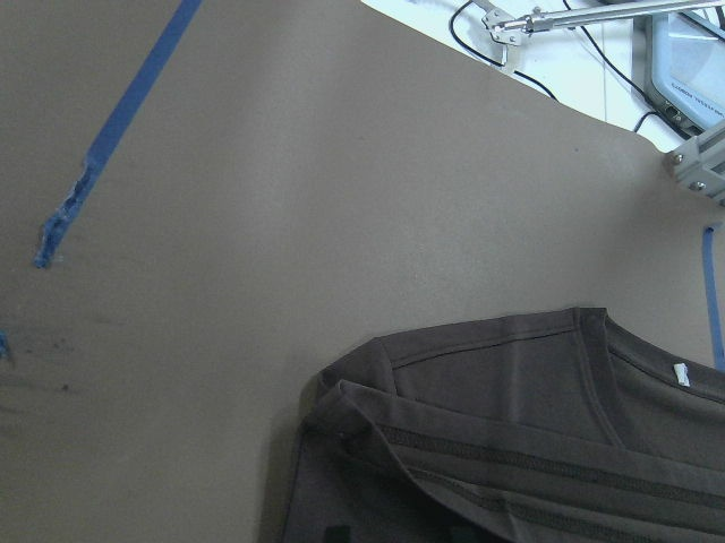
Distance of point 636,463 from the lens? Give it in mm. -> Roughly 294 mm.
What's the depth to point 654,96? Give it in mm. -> Roughly 639 mm.
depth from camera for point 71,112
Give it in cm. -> Roughly 25.8 cm.
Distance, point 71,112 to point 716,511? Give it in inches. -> Roughly 16.2 in.
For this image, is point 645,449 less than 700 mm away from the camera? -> Yes.
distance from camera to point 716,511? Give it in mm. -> Roughly 301 mm.
